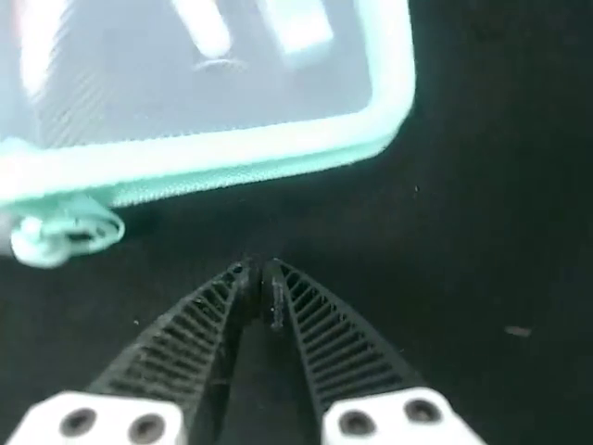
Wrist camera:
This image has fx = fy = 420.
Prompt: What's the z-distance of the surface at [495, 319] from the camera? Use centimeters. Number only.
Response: 15.5

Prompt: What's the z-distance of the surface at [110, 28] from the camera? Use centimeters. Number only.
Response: 14.7

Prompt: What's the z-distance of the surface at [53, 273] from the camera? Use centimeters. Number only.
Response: 13.9

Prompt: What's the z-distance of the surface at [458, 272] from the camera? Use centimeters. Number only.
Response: 15.6

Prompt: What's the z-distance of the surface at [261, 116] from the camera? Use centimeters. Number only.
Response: 14.9

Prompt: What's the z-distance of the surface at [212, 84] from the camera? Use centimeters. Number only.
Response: 14.8

